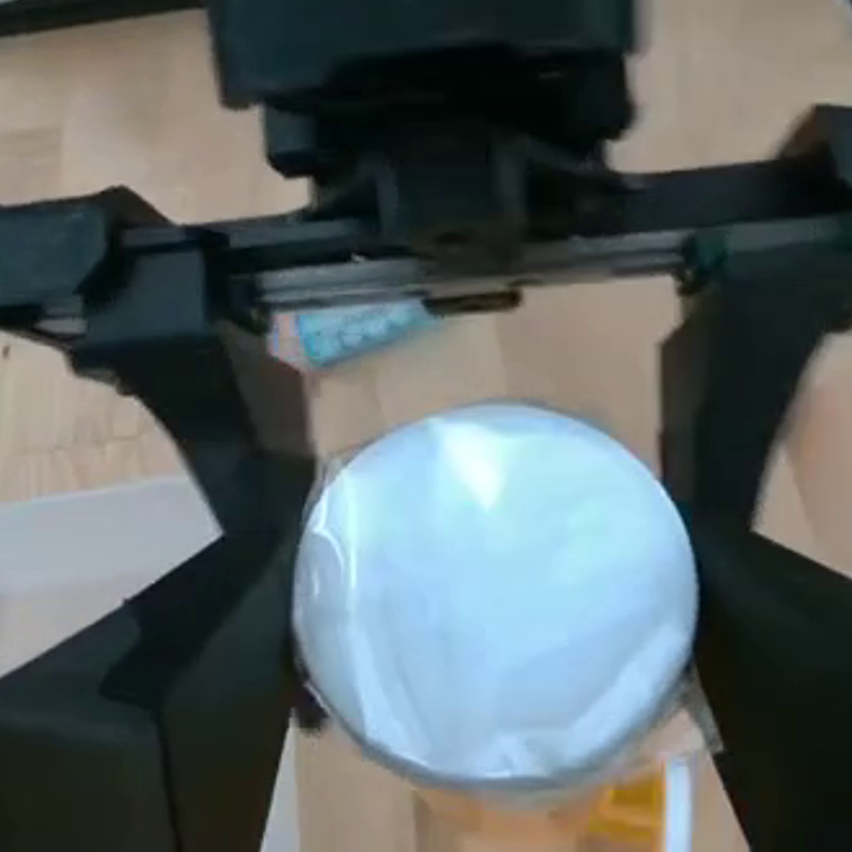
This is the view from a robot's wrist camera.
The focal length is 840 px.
* **the white round cap width estimate (centimeters):** 4
* **distance from camera to the white round cap (centimeters):** 9
